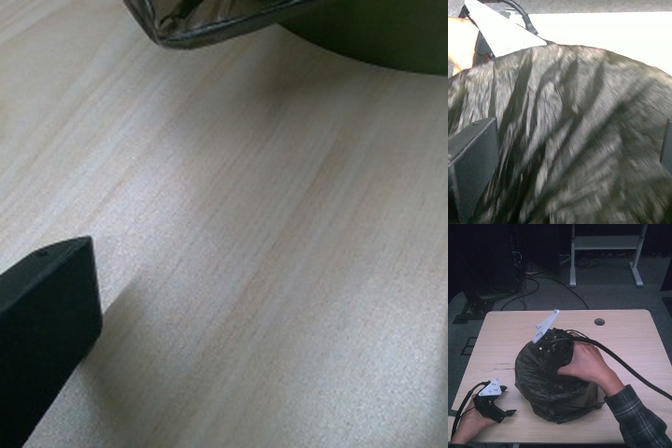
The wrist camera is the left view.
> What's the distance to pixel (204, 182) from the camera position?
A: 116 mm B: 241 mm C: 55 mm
A
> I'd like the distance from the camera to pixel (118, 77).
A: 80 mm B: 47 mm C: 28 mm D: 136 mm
D
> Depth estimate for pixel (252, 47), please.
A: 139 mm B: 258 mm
A
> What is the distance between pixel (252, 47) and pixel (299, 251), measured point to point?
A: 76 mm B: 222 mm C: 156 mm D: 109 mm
A
